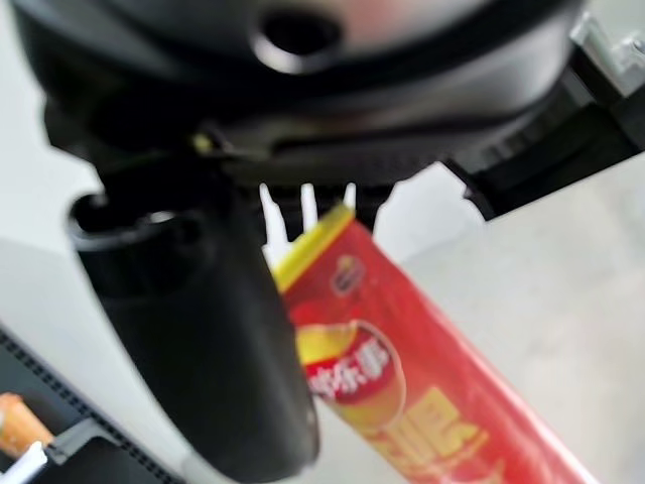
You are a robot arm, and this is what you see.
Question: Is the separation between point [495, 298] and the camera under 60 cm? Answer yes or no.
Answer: Yes.

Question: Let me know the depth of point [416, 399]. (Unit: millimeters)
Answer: Approx. 112 mm.

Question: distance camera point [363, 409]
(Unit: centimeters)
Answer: Approx. 11.4 cm.

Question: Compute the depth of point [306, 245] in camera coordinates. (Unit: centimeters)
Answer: Approx. 11.2 cm.

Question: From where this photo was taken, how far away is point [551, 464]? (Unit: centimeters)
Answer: Approx. 11.9 cm.

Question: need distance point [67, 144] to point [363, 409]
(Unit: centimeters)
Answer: Approx. 11.6 cm.

